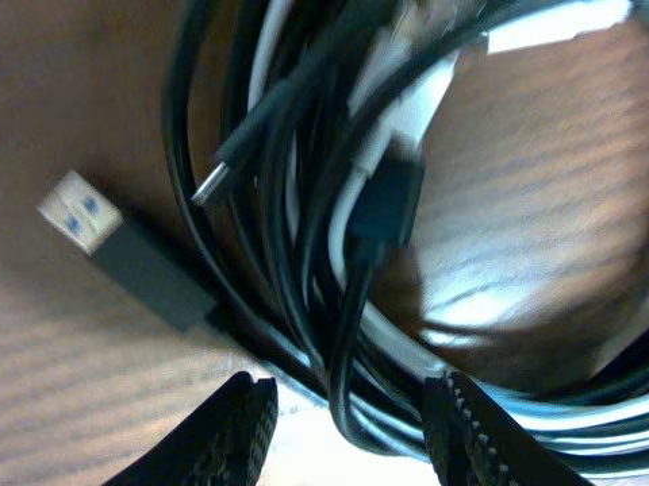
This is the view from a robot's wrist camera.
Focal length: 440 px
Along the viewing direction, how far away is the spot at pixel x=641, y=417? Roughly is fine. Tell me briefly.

Estimated at 9 cm.

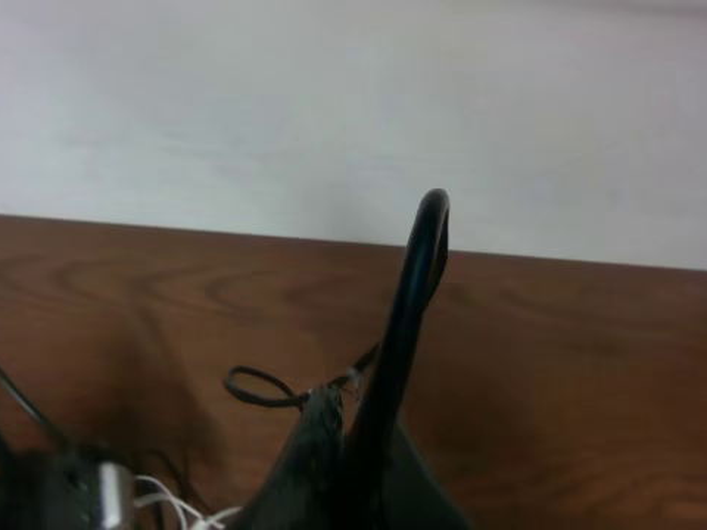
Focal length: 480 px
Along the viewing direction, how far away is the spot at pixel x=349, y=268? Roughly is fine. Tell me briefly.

Estimated at 69 cm.

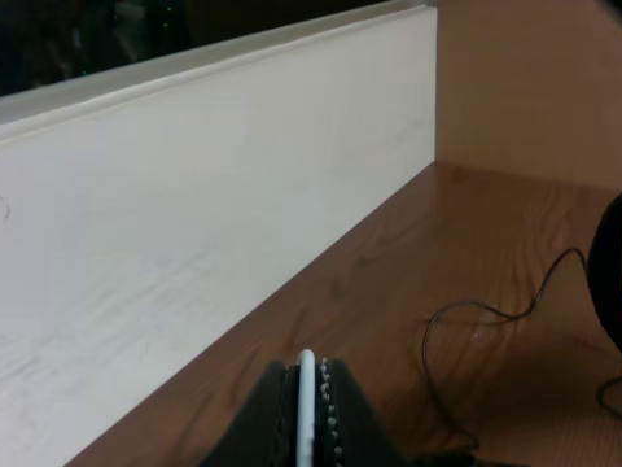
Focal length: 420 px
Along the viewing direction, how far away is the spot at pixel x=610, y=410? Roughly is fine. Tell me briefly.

Estimated at 46 cm.

